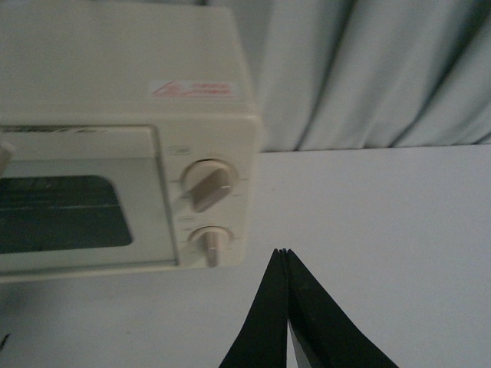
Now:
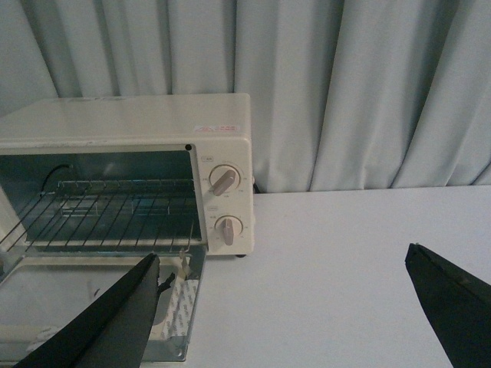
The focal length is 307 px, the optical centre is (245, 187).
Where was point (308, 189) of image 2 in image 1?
[297, 148]
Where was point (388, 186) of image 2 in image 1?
[389, 145]
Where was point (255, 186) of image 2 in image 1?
hidden
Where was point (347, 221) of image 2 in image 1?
[348, 196]
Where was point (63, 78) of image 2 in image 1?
out of view
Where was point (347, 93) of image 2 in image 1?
[377, 23]
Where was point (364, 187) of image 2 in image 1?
[363, 146]
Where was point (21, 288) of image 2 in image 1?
out of view
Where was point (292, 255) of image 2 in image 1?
hidden
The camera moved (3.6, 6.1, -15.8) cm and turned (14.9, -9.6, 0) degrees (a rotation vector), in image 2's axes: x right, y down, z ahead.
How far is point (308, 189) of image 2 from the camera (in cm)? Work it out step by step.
Match in image 1: (297, 148)
Lens distortion: small
Corrected for the turn = (297, 148) rotated by (-14.9, 9.6, 0) degrees = (352, 229)
Parallax in x = 352 - 308 = 44 px
Pixels from centre = 352 - 245 = 107 px
Depth = (focal length × move right - pixels from centre × move ahead) / parallax = (307 × 3.6 - 107 × (-15.8)) / 44 = (1105.2 - (-1690.6)) / 44 = 2795.8 / 44 = 63.5 cm
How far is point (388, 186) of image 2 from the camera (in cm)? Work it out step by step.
Match in image 1: (389, 145)
Lens distortion: small
Corrected for the turn = (389, 145) rotated by (-14.9, 9.6, 0) degrees = (458, 225)
Parallax in x = 458 - 388 = 70 px
Pixels from centre = 458 - 245 = 213 px
Depth = (focal length × move right - pixels from centre × move ahead) / parallax = (307 × 3.6 - 213 × (-15.8)) / 70 = (1105.2 - (-3365.4)) / 70 = 4470.6 / 70 = 63.9 cm
